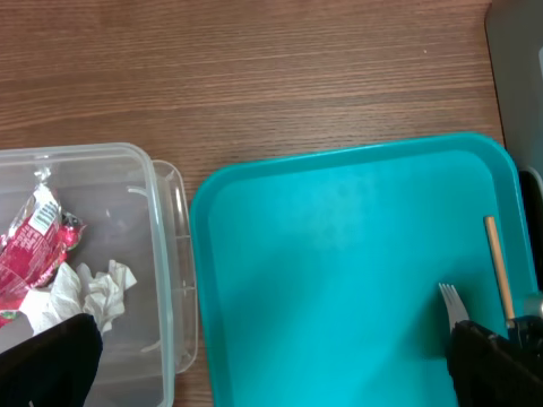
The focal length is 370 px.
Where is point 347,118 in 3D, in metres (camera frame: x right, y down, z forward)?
(0.073, -0.082, 0.351)

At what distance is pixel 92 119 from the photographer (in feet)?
1.131

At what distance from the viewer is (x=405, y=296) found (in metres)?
0.339

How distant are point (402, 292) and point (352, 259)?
0.183ft

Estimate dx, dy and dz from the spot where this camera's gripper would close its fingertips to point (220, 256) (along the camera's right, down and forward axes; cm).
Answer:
(-4.7, 1.4, 24.2)

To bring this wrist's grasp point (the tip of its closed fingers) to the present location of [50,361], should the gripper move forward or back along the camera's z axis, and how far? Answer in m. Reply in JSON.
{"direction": "back", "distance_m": 0.020}

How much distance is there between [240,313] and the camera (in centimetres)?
33.5

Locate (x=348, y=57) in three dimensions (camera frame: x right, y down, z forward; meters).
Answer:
(0.075, -0.142, 0.354)

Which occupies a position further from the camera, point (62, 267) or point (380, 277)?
point (380, 277)

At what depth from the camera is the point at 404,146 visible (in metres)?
0.337

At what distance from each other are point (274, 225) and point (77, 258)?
7.04 inches

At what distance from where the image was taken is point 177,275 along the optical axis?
332 mm

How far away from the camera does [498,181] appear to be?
344mm

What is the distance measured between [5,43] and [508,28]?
1.533 feet

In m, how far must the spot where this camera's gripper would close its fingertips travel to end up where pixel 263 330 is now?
0.253

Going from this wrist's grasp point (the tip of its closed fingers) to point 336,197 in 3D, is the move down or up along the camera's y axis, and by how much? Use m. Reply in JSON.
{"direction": "up", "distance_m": 0.040}

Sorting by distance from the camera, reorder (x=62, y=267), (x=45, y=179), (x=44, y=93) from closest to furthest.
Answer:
(x=62, y=267)
(x=45, y=179)
(x=44, y=93)

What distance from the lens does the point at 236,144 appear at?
1.136 feet

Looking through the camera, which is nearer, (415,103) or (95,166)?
(95,166)

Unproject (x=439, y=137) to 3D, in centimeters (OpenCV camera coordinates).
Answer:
(15.6, -6.1, 33.7)

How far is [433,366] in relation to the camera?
1.102 ft

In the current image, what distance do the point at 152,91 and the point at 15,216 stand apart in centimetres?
16.8

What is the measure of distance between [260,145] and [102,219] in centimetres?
16.0

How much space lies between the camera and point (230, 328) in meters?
0.334

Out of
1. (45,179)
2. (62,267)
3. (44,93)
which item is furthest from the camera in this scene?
(44,93)

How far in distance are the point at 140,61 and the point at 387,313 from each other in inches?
13.04
